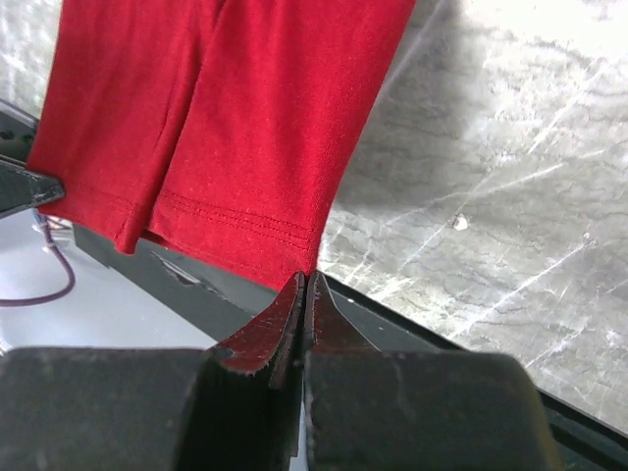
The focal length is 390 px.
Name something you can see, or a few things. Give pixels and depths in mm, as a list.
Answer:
- deep red t-shirt (245,118): 202 mm

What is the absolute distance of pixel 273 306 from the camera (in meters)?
0.107

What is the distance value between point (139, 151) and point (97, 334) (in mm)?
320

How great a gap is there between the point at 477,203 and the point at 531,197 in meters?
0.025

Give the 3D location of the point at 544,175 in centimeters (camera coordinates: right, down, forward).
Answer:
(10.5, -2.8, 18.1)

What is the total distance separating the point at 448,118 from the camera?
196 millimetres

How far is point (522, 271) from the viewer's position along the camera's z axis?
7.89 inches

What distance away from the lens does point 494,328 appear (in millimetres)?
219

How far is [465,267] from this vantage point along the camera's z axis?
216 millimetres

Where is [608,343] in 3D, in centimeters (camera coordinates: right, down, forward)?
(14.3, 5.5, 19.0)

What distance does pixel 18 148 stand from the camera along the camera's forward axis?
0.395 metres

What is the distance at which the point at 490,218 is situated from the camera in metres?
0.200

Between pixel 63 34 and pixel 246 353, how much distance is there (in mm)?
290

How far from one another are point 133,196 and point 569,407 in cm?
27.6

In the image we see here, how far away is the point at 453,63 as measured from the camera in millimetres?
186

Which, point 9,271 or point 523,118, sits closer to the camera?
point 523,118

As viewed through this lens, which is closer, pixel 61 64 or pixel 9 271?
pixel 61 64
